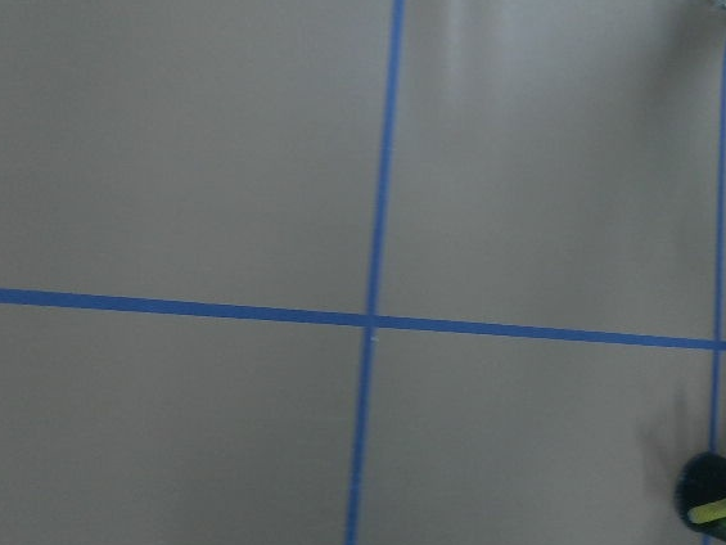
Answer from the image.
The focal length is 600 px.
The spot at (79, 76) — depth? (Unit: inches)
16.6 inches

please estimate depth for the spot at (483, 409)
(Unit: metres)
0.531 metres

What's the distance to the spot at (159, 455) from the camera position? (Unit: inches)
16.9 inches

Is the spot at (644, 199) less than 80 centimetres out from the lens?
yes

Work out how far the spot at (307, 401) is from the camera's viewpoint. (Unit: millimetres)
476 millimetres

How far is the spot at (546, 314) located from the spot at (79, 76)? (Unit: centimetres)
43.4 centimetres

